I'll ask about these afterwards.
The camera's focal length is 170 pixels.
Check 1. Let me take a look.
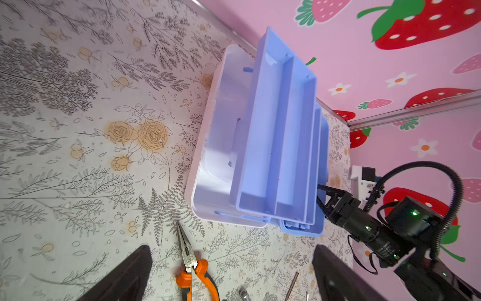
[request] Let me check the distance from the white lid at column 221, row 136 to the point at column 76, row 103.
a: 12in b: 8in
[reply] b
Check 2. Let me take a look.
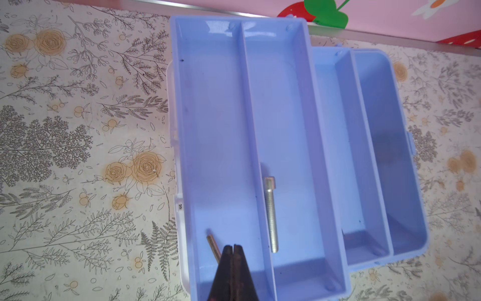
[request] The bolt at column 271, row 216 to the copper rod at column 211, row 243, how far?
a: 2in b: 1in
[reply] a
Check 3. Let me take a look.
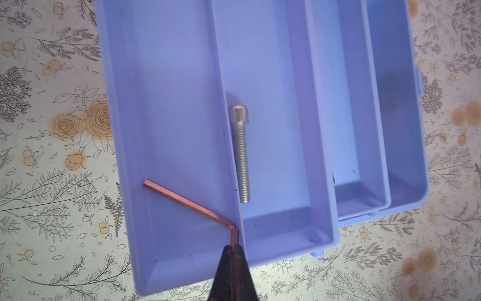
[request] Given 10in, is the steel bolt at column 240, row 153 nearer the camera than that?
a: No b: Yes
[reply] b
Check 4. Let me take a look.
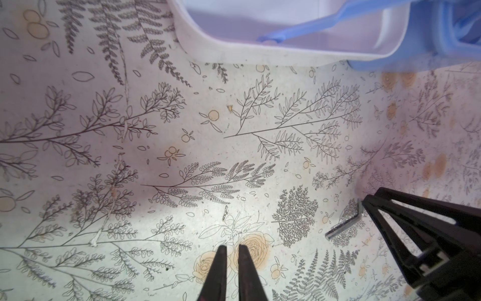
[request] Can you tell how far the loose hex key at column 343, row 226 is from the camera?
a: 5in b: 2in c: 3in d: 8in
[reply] d
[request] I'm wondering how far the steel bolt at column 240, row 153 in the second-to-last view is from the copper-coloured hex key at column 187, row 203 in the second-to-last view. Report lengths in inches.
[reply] 2in
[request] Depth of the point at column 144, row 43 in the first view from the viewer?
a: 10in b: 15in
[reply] a
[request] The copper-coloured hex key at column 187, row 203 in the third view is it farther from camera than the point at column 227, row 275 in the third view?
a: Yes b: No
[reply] a
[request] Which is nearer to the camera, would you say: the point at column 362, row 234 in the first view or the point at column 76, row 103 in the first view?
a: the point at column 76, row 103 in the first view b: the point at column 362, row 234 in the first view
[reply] a
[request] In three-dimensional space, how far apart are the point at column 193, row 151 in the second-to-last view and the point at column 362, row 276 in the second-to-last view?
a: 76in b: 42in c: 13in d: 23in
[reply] c
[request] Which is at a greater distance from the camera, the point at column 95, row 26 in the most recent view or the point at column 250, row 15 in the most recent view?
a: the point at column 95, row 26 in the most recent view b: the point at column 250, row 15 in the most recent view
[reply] b
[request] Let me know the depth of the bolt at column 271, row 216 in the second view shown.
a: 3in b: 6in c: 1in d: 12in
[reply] b
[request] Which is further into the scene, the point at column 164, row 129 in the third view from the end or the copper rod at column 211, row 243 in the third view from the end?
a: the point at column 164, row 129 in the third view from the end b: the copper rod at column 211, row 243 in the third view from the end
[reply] a
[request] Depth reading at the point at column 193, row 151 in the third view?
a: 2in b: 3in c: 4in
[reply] c
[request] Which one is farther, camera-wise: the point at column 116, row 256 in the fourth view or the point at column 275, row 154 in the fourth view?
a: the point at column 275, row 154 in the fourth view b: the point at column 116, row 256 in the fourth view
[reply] a
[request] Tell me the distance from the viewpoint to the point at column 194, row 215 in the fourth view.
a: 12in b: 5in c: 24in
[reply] b
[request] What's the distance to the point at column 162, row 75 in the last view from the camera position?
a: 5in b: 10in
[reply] a
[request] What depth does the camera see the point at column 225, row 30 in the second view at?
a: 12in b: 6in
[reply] b
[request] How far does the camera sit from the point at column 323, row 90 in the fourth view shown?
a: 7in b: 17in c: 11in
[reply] a
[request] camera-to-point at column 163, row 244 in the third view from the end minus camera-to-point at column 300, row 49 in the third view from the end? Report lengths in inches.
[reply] 3in
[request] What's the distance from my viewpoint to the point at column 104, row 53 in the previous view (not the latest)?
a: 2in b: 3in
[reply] b
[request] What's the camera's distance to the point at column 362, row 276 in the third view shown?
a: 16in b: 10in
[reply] b
